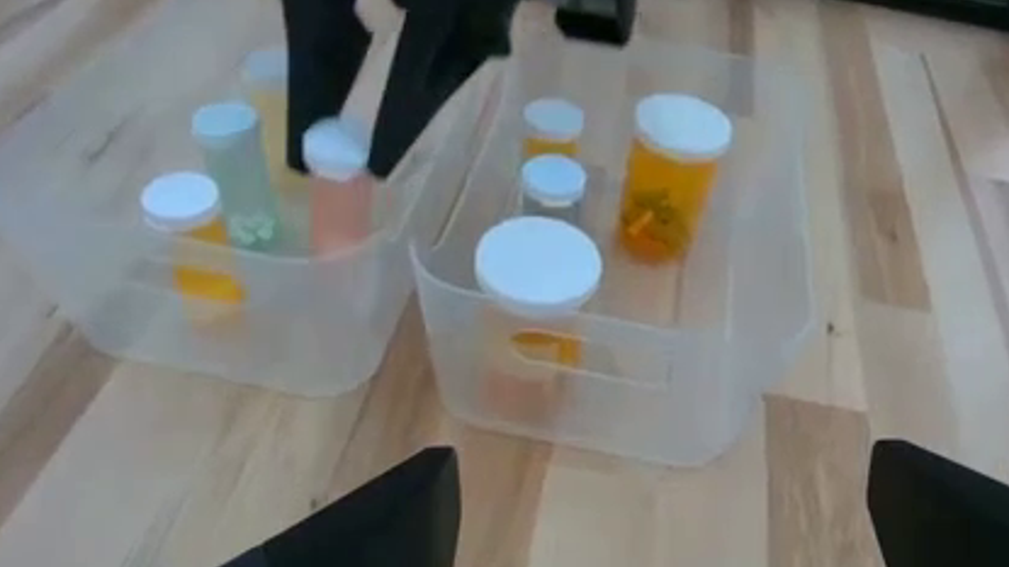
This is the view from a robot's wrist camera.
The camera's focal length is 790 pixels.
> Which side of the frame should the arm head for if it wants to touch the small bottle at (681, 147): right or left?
right
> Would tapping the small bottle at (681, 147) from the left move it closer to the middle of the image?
no
